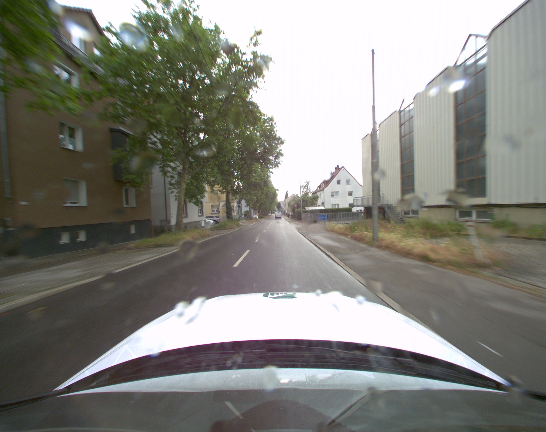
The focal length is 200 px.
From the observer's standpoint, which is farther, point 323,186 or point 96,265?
point 323,186

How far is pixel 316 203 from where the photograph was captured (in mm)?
48655

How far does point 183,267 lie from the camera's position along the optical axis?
624cm

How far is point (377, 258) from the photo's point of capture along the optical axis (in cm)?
651

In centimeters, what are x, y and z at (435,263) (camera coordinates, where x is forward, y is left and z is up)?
(557, -432, -130)

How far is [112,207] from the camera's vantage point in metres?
14.2

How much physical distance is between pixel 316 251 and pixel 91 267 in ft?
25.6

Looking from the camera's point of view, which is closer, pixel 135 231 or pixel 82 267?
pixel 82 267

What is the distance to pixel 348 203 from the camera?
1876 inches

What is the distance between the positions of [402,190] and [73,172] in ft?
80.3

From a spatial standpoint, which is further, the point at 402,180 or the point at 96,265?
the point at 402,180

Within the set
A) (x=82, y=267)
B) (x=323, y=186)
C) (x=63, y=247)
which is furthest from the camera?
(x=323, y=186)

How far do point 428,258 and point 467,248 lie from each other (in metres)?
0.92

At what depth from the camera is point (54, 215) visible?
10461mm

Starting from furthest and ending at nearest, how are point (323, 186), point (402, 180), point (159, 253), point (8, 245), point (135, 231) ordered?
point (323, 186)
point (402, 180)
point (135, 231)
point (8, 245)
point (159, 253)

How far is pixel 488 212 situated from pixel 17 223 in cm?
2343

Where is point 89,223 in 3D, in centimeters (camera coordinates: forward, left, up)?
(1242, 1137, -52)

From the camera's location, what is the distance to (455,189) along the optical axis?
43.8ft

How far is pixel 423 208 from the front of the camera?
16491 millimetres

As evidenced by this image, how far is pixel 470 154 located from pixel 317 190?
4658 centimetres

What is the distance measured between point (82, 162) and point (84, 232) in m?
4.11

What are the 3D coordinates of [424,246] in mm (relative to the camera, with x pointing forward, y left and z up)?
(6489, -4692, -1003)

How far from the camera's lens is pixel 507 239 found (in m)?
8.86
